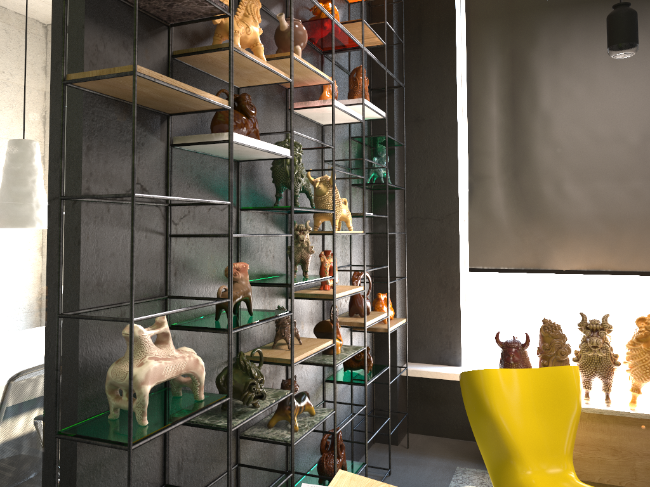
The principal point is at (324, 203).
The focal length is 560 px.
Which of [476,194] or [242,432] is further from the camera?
[476,194]

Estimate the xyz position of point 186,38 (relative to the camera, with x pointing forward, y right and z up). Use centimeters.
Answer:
(221, -54, 64)

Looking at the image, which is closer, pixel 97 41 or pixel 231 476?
pixel 97 41

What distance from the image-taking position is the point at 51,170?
5.50ft

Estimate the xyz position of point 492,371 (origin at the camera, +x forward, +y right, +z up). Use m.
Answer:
(2.96, 0.88, -0.89)

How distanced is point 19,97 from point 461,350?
12.2ft

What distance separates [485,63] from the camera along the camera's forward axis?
4421 mm

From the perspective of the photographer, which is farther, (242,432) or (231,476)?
(242,432)

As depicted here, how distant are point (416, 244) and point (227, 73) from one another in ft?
8.74

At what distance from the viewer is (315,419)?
2.68 meters

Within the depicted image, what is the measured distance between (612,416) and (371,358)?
1505 millimetres

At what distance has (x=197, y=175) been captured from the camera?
2247 mm

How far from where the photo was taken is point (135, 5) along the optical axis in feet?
5.05

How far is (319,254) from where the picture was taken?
3059mm

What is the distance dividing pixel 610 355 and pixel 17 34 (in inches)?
139

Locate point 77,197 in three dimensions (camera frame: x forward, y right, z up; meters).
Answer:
(1.59, -0.70, 0.02)

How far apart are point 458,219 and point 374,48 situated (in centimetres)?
151

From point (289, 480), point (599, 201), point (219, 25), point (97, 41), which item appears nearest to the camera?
point (97, 41)

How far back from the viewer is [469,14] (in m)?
4.49

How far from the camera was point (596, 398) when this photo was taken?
11.9ft

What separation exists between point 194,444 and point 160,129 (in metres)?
1.23

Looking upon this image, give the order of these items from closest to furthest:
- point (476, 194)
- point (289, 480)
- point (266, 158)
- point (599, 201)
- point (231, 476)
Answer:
point (231, 476), point (266, 158), point (289, 480), point (599, 201), point (476, 194)

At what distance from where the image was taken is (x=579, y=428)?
3.50 m
